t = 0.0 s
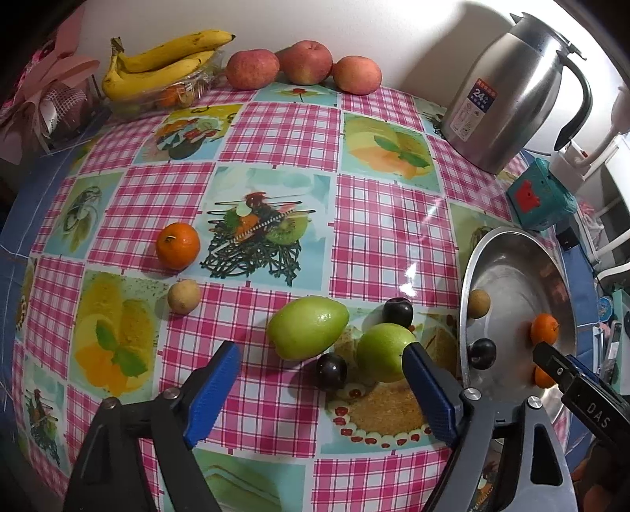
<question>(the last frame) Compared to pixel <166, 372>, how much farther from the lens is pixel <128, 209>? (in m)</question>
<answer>0.038</answer>
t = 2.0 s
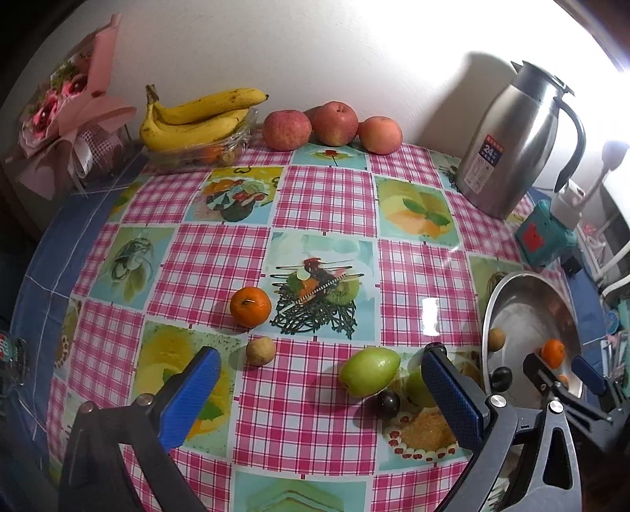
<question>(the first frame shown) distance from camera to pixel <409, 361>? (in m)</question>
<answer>0.097</answer>
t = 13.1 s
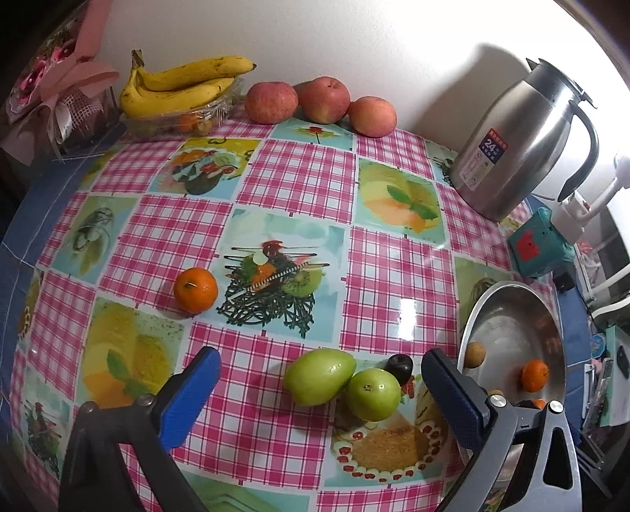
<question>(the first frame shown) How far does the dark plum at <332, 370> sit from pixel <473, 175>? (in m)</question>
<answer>0.303</answer>
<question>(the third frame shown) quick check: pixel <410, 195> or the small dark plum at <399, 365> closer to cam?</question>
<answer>small dark plum at <399, 365></answer>
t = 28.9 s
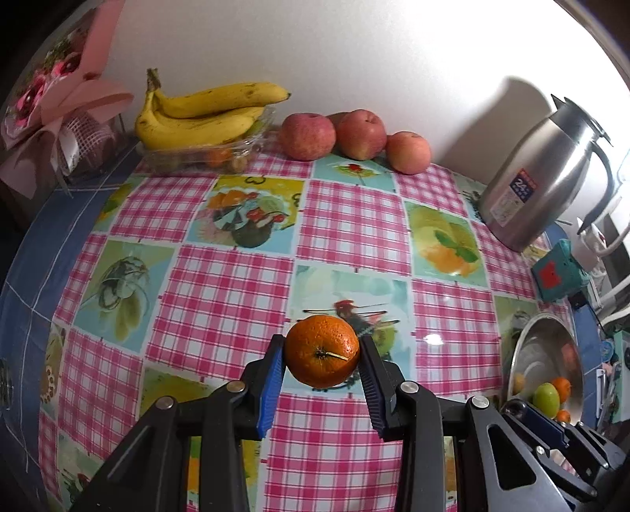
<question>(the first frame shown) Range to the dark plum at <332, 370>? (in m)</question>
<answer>0.144</answer>
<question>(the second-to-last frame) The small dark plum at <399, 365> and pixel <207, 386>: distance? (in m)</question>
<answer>0.135</answer>
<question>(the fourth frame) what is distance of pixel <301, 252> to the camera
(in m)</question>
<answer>0.237</answer>
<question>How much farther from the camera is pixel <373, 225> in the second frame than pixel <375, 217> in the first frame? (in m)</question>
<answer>0.071</answer>
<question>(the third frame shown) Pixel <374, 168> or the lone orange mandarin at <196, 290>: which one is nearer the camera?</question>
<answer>lone orange mandarin at <196, 290></answer>
